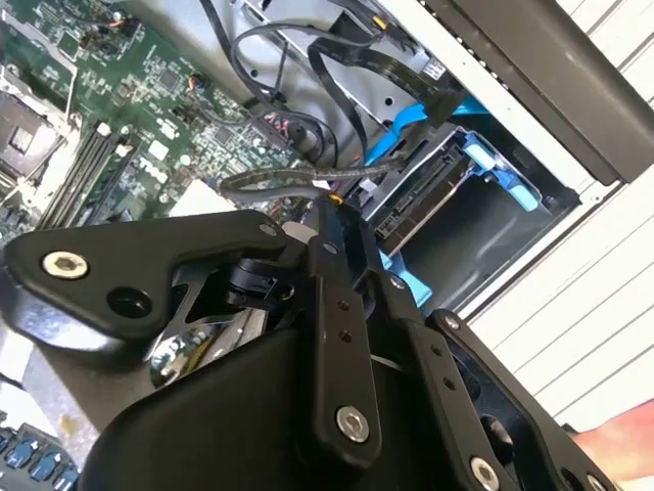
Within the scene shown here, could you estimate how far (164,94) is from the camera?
1.079ft

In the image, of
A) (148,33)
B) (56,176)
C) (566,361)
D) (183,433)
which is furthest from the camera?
(566,361)

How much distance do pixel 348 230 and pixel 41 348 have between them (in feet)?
0.349

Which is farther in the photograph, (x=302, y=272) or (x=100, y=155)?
(x=100, y=155)

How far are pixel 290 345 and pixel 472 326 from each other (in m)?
0.357

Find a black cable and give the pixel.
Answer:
(276, 191)

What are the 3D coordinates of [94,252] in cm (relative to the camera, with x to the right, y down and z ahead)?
(-4.4, 0.2, 7.6)

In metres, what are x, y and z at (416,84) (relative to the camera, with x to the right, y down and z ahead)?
(0.035, -0.062, 0.156)

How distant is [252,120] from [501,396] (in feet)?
0.930

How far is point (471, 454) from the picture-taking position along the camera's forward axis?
6.8cm

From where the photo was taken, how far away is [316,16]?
231 millimetres

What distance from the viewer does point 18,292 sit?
0.063m

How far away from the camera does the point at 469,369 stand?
105 millimetres

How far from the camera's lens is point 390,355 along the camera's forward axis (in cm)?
10.0

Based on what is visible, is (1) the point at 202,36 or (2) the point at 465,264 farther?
(1) the point at 202,36

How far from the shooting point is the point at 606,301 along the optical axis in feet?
1.249

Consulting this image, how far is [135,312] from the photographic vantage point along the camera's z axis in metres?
0.072

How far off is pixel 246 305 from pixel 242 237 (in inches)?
0.71
